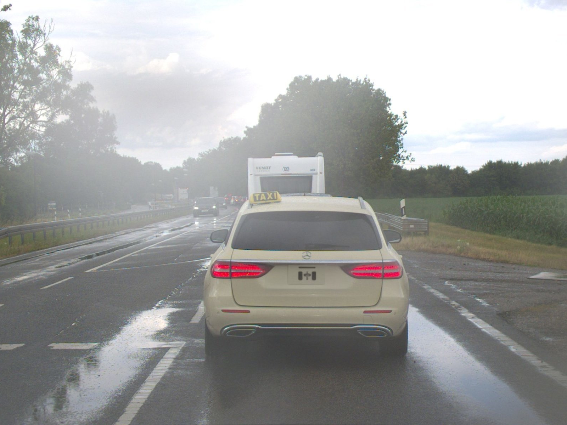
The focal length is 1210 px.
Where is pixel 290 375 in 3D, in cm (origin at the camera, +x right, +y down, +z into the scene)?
(6, 135, 1011)

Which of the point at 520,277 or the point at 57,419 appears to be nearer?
the point at 57,419

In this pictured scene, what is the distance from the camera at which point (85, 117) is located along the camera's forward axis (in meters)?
64.8

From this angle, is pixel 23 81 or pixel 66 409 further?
pixel 23 81

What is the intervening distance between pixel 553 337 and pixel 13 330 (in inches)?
242

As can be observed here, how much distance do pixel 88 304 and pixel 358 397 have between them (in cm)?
806

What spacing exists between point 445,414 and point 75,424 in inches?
106

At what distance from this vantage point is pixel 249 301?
10062 millimetres

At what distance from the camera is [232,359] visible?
1005 centimetres

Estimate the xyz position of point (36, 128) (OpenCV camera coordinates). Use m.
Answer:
(-12.23, -4.15, 60.15)

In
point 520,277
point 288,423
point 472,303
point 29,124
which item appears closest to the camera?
point 288,423

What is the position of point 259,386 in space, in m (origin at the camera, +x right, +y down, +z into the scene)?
(-0.20, 1.42, 9.96)

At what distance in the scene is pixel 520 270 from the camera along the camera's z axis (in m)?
25.1

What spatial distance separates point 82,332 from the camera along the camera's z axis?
13.6 metres

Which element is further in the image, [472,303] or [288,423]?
[472,303]

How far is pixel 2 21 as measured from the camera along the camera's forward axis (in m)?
47.3

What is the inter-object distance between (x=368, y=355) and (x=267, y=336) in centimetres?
84

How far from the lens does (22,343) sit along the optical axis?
12626 mm

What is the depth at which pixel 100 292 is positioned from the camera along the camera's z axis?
62.8ft

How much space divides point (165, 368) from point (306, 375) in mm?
1413

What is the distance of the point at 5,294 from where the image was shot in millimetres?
19658

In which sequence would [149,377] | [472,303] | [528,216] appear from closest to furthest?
[149,377]
[472,303]
[528,216]

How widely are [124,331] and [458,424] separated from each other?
21.3ft
